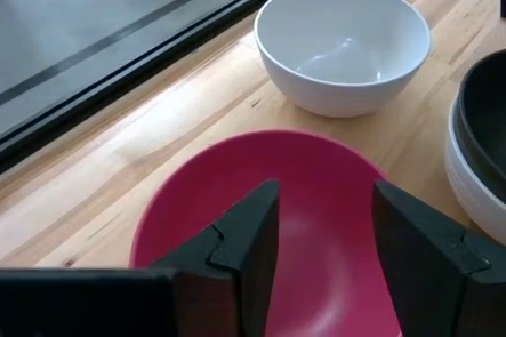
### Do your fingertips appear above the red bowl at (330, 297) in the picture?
yes

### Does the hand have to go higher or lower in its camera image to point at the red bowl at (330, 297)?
down

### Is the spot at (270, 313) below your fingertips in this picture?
yes

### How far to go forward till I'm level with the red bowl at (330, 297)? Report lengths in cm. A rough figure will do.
9

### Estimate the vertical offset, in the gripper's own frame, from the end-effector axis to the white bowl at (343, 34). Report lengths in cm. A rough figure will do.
2 up

